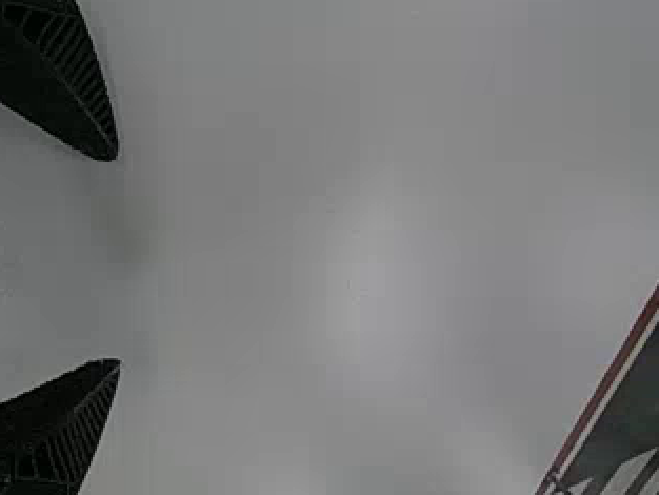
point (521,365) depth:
40 centimeters
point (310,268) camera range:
24 centimeters
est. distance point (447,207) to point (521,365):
21 centimeters
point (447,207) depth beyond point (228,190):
7 centimeters
